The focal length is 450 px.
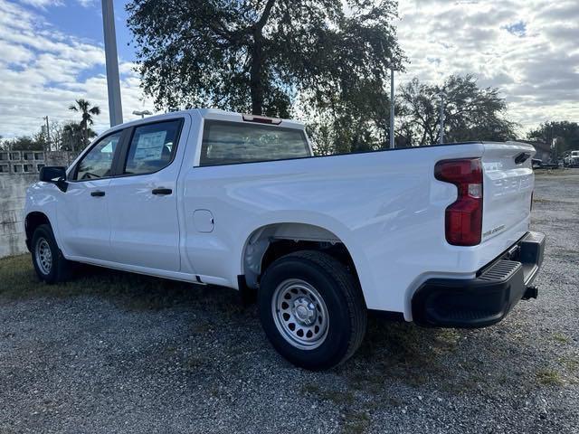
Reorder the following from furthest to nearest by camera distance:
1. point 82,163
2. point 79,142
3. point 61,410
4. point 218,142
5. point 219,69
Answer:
point 79,142 > point 219,69 > point 82,163 > point 218,142 > point 61,410

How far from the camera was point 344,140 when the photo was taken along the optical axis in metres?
15.3

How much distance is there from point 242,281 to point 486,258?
1820 mm

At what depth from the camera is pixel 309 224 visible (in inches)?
123

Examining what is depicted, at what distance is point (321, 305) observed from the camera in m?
3.13

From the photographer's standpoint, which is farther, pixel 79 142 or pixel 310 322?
pixel 79 142

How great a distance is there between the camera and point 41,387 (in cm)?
324

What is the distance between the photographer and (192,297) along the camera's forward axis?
16.5 feet

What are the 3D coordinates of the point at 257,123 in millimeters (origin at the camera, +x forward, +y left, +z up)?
(4664, 332, 967)

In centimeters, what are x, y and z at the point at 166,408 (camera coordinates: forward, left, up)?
(291, 79, -123)

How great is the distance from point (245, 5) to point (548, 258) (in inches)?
409

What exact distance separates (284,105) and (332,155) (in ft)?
37.3

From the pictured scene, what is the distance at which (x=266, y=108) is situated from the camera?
13.8 metres

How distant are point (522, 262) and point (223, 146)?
2.75 metres

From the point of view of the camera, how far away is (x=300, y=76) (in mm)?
13453

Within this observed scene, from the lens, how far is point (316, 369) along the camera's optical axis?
10.5ft

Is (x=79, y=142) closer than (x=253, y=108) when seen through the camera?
No

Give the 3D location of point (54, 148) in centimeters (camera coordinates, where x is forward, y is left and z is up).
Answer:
(5388, 2801, 815)

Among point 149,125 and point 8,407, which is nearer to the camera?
point 8,407

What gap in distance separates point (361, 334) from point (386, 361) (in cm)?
52

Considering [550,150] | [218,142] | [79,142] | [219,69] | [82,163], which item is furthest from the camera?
[550,150]

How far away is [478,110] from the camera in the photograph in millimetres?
38594

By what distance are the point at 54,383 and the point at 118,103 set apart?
21.4 ft
